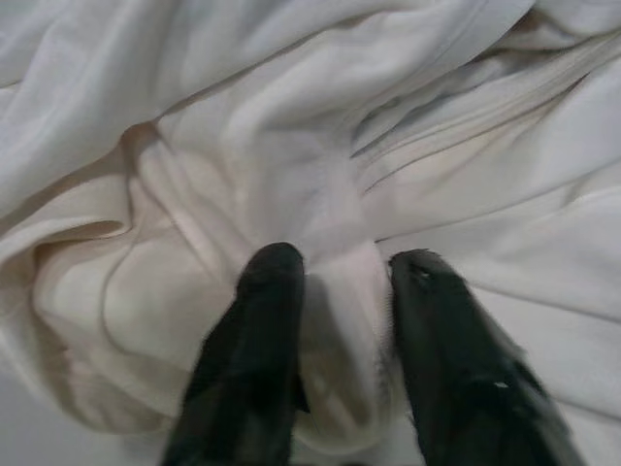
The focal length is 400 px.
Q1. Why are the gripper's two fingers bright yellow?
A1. They aren't yellow; they're black or dark.

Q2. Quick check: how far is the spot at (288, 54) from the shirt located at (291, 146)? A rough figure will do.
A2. Taking depth into account, the spot at (288, 54) and the shirt located at (291, 146) are 0.02 m apart.

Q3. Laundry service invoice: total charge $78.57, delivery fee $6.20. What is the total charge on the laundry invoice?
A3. $78.57

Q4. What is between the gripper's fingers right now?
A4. A fold of the pale fabric

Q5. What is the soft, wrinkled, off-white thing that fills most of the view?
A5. It is a crumpled piece of cloth, possibly a garment.

